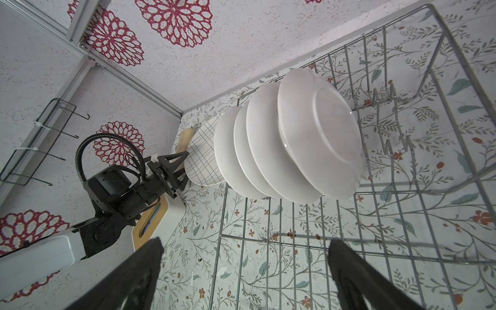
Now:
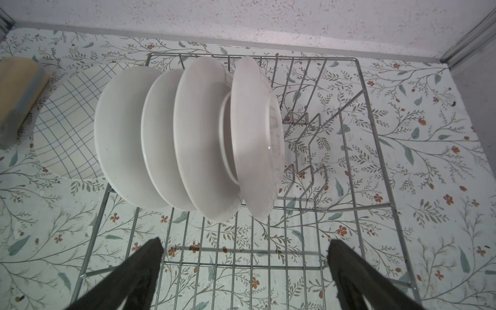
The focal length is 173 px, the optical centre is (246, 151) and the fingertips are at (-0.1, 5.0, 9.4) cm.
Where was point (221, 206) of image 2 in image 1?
[301, 191]
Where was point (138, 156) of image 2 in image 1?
[237, 160]
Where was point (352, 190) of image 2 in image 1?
[493, 161]
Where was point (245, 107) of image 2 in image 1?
[291, 106]
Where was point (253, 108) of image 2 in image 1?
[299, 105]
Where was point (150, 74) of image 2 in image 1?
[237, 109]
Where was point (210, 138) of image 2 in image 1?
[273, 134]
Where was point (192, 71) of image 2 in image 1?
[256, 95]
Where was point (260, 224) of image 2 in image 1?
[352, 213]
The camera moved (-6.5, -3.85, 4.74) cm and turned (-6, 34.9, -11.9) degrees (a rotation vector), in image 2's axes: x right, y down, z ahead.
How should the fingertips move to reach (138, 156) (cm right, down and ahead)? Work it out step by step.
In image 1: (237, 160)
Lens distortion: small
Without the rotation = (237, 160) rotated by (6, -34.9, 11.9) degrees = (112, 125)
Disparity in y = 125 - 156 = -31 px
Pixels from centre = 125 - 151 = -26 px
Depth = (focal length · move down - pixels from centre · move ahead) / disparity = (173 · (-3.85) - (-26) · 4.74) / (-31) = (-666.05 - (-123.24)) / (-31) = -542.81 / (-31) = 17.5 cm
Right of the camera = (x - centre x) · depth / focal length = (138 - 246) · 17.5 / 173 = -10.9 cm
Down from the camera = (y - centre y) · depth / focal length = (156 - 151) · 17.5 / 173 = 0.5 cm
Offset = (right, down, depth) - fingertips = (-10.9, 0.5, 17.5) - (-0.1, 5.0, 9.4) = (-10.8, -4.5, 8.1) cm
Between the fingers? no
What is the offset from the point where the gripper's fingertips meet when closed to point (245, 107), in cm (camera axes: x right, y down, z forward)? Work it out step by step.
In image 1: (291, 106)
Lens distortion: small
Without the rotation = (291, 106) rotated by (6, -34.9, 11.9) degrees = (194, 84)
Disparity in x = 194 - 245 = -51 px
Pixels from centre = 194 - 246 = -52 px
Depth = (focal length · move right - pixels from centre · move ahead) / disparity = (173 · (-6.5) - (-52) · 4.74) / (-51) = (-1124.5 - (-246.48)) / (-51) = -878.02 / (-51) = 17.2 cm
Right of the camera ≈ -0.1 cm
Down from the camera ≈ -4.0 cm
Offset = (right, down, depth) - fingertips = (-0.1, -4.0, 17.2) - (-0.1, 5.0, 9.4) = (0.0, -9.0, 7.8) cm
Between the fingers? no
